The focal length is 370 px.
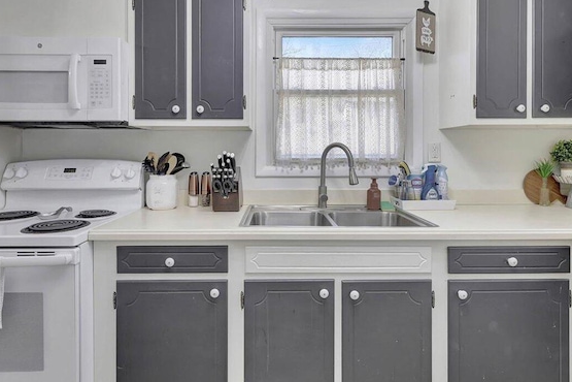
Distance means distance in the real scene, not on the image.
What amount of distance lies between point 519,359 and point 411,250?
609mm

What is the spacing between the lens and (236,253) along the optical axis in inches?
59.2

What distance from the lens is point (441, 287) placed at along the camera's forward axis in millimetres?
1482

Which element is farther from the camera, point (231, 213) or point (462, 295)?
point (231, 213)

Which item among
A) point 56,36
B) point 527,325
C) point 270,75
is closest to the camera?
point 527,325

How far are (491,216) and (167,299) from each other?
1512 mm

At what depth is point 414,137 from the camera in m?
2.17

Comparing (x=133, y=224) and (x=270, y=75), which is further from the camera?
(x=270, y=75)

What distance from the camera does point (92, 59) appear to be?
173 cm

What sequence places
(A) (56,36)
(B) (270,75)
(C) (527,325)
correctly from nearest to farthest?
(C) (527,325), (A) (56,36), (B) (270,75)

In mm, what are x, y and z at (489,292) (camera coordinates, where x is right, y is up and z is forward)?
(812, -405, 1467)

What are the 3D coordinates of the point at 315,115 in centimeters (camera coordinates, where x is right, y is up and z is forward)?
(18, 44, 215)

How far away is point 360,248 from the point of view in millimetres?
1486

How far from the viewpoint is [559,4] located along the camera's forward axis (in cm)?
173

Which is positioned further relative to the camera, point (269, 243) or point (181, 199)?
point (181, 199)

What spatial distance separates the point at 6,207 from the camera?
2.01 meters

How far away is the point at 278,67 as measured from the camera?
214 cm

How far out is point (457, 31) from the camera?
1.88 meters

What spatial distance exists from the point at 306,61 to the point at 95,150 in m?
1.32

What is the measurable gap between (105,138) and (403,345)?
6.23 ft

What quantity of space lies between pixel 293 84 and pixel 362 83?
40 centimetres

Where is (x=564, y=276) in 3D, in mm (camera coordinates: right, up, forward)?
(1110, -339, 1451)

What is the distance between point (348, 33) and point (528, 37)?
3.02 ft
